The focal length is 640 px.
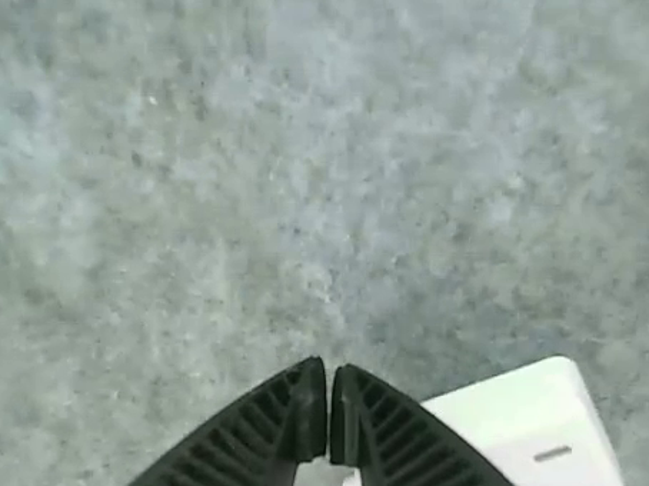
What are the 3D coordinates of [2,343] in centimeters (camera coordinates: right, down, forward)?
(-6.8, 2.1, 14.2)

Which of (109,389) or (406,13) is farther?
(109,389)

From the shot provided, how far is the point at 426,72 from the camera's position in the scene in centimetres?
12.5

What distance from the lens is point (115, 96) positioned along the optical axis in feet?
0.423

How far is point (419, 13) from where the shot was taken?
12.2cm

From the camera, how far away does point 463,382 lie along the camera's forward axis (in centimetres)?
13.9

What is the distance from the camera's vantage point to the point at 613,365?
0.136m

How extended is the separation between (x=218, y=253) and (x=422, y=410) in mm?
54

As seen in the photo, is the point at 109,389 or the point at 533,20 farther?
the point at 109,389

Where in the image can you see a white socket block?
[538,453]

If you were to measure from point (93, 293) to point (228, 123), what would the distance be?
46 mm

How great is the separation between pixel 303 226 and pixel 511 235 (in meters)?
0.043

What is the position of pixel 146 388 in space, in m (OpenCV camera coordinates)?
(-0.039, 0.032, 0.143)

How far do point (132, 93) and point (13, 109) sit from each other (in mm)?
23

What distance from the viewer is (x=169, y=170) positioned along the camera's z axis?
0.132 meters

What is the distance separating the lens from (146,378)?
0.143 metres

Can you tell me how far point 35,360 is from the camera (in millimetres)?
143
